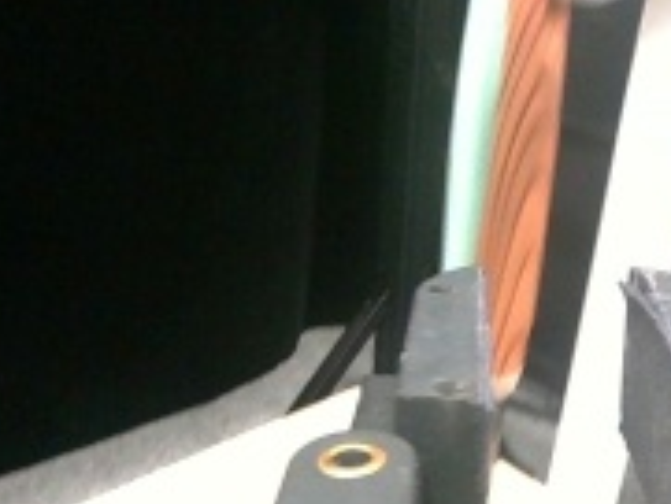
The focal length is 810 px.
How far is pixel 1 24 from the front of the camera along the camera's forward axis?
122.0 centimetres

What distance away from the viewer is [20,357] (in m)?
1.417

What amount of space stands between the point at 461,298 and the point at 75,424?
153.2 cm

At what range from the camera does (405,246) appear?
1.538m

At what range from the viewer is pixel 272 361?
1.753 metres

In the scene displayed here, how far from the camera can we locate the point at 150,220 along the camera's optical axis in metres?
1.463

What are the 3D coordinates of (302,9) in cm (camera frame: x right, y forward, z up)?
(-5.1, 149.3, 43.3)

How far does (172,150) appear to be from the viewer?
144.0cm

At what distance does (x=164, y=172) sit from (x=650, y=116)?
1.337 metres

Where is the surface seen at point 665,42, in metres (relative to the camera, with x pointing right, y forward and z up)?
(0.067, 0.156, 0.043)

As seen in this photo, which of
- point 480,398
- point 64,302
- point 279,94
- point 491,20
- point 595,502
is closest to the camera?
point 480,398

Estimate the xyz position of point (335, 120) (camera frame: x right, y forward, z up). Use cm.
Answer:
(0.8, 165.9, 26.3)

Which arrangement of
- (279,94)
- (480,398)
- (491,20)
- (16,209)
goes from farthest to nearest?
(279,94) → (16,209) → (491,20) → (480,398)

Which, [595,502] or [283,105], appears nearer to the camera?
[595,502]

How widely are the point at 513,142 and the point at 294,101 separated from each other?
141.7cm

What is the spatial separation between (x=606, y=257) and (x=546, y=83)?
4.9 centimetres

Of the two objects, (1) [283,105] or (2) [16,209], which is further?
(1) [283,105]

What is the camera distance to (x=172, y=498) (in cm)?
63.3

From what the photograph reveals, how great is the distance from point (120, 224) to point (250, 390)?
0.498m

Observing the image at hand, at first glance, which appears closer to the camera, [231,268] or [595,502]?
[595,502]

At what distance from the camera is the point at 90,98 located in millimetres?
1328

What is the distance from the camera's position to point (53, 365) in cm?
145.6

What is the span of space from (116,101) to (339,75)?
17.93 inches
